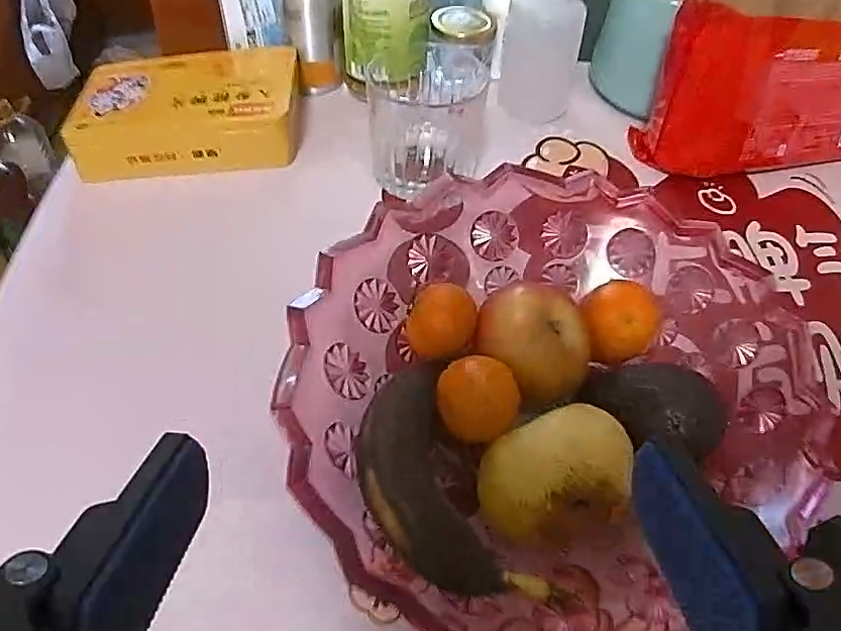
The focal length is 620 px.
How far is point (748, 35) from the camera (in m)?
0.368
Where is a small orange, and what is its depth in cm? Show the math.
Location: (480, 398)
Endpoints: (464, 357), (492, 440)
Size in the image = √((492 - 464)² + (440 - 357)²) = 88 px
Real size ≈ 4.0 cm
Depth = focal length × real size / size in the image = 620 × 4.0 / 88 = 28.2 cm
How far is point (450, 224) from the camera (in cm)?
35.6
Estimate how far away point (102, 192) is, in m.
0.444
